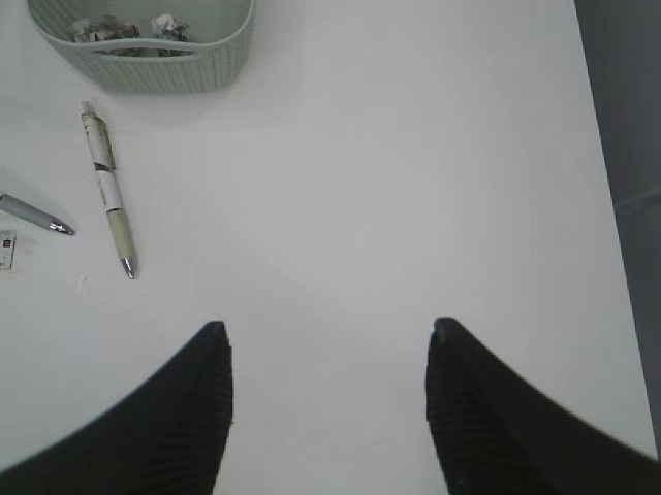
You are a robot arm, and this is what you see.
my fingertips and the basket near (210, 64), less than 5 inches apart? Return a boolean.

False

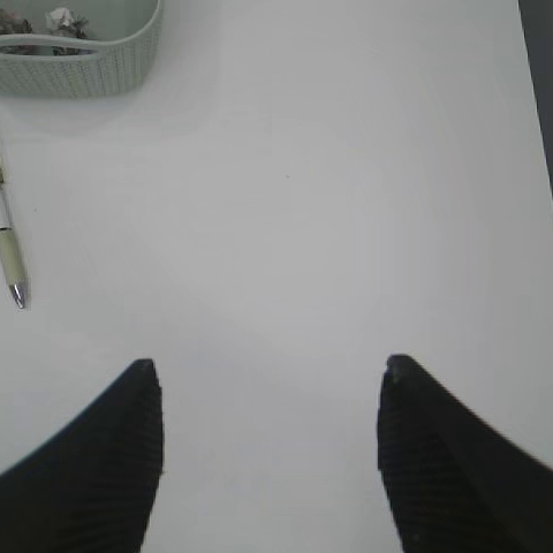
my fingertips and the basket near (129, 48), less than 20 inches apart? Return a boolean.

True

